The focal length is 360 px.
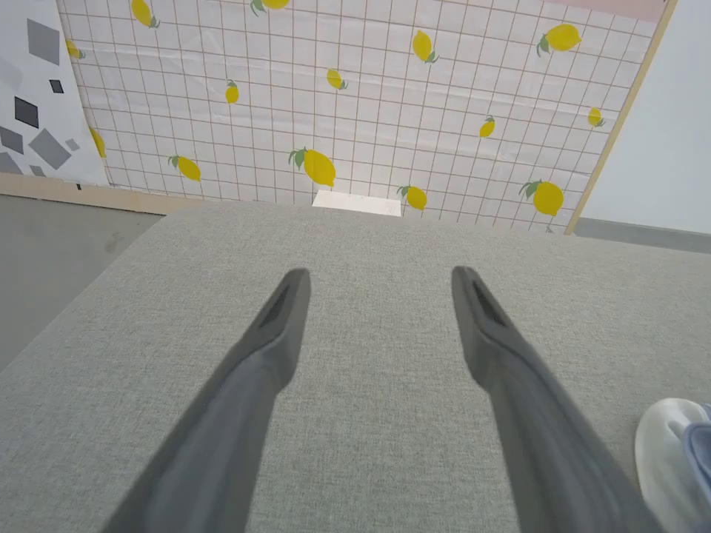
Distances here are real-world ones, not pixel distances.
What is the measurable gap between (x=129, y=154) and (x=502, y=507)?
0.999 meters

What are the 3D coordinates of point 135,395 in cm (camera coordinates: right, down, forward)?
(-12.7, 7.5, 21.3)

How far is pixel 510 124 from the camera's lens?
0.747m

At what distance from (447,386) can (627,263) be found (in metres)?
0.281

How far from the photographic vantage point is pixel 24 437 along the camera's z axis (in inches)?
7.56

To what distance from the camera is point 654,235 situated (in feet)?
3.380

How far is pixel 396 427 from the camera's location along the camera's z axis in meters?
0.202

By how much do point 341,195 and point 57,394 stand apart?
2.335ft

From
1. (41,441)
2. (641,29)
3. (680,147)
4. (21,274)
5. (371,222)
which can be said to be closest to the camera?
(41,441)

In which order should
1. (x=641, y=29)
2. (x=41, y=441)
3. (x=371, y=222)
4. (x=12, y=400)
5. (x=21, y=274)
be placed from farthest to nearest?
(x=21, y=274), (x=641, y=29), (x=371, y=222), (x=12, y=400), (x=41, y=441)

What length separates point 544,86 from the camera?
0.698 metres

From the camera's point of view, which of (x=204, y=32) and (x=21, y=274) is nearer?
(x=204, y=32)

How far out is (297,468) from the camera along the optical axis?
0.184 meters

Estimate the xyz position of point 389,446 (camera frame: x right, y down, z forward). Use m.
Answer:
(0.018, 0.095, 0.194)

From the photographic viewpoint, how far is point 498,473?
18.7 centimetres

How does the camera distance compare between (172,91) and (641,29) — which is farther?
(172,91)

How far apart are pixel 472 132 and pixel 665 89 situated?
20.23 inches

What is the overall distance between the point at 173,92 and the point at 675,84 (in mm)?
1157

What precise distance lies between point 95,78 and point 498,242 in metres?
0.892

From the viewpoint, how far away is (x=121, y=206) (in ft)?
3.133

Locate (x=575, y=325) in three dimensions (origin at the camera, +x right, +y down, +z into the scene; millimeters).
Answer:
(171, 46, 276)

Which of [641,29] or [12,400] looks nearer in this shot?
[12,400]

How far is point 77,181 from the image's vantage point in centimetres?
91.9
